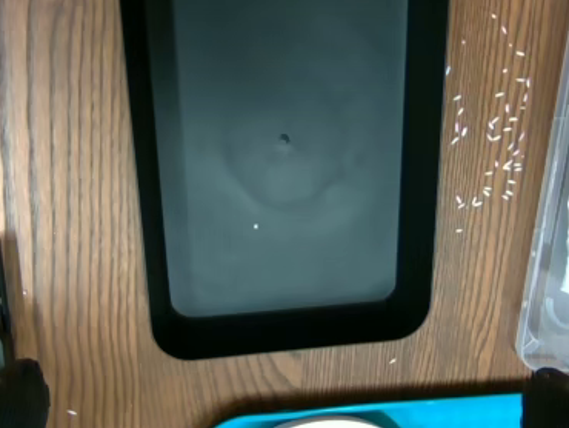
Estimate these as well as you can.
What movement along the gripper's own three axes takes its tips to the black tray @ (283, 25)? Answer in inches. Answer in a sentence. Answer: In the tool frame, the black tray is offset from the fingertips by 0.1 in to the left, 1.5 in up and 10.4 in forward.
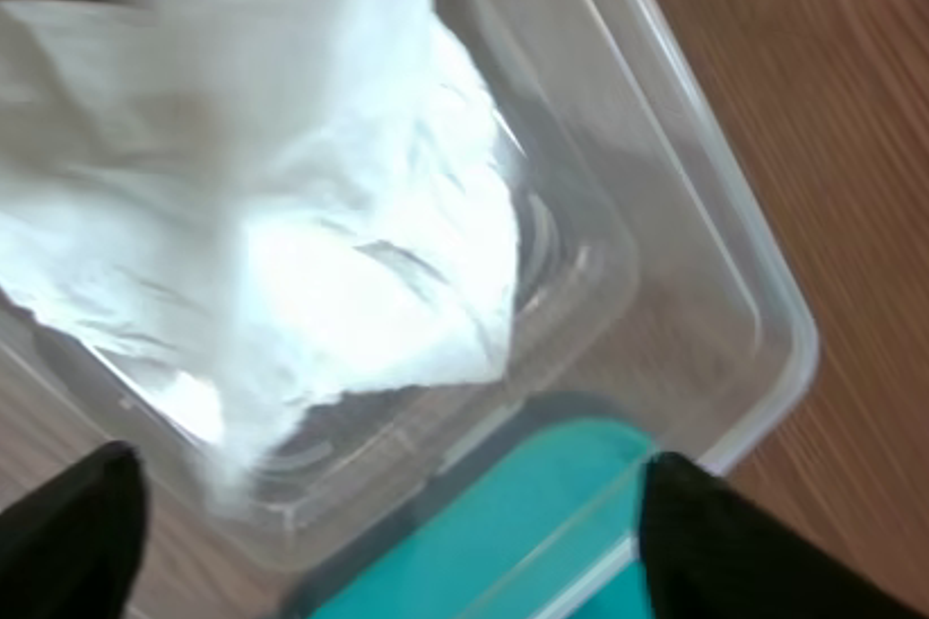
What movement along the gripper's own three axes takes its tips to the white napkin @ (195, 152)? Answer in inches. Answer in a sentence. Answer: In the tool frame, the white napkin is offset from the fingertips by 2.2 in to the left, 0.0 in up and 4.7 in forward.
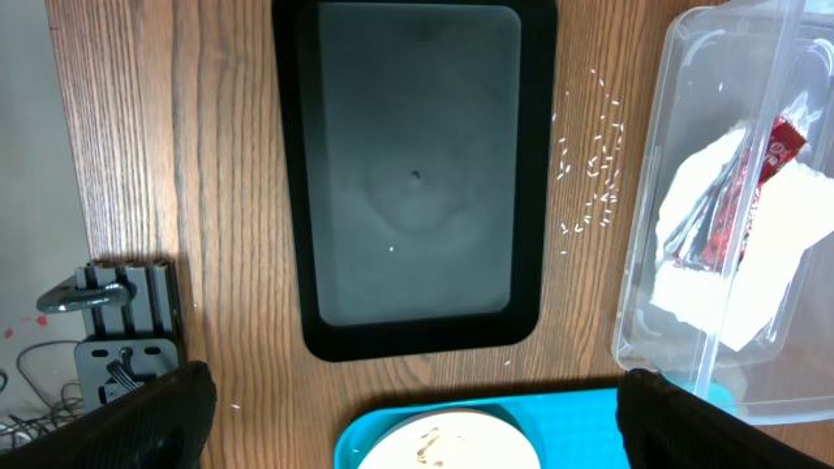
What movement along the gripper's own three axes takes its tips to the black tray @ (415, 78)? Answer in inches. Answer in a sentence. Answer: In the tool frame, the black tray is offset from the fingertips by 0.1 in to the left, 1.5 in up and 10.4 in forward.
